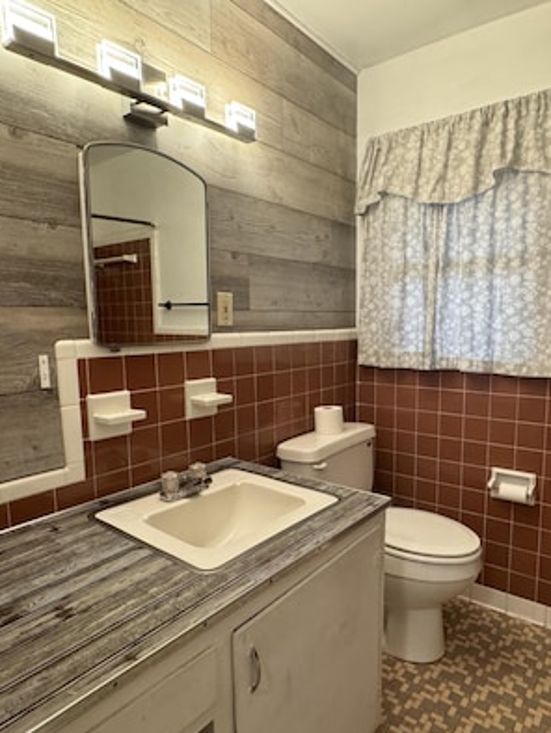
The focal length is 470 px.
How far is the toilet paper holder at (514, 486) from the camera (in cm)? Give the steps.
Endpoints: (487, 481), (536, 490)
Actual size ≈ 21.1 cm
Apparent size = sqrt((536 - 487)^2 + (490 - 481)^2) = 50 px
Depth = focal length * actual size / apparent size = 470 * 21.1 / 50 = 198.3 cm
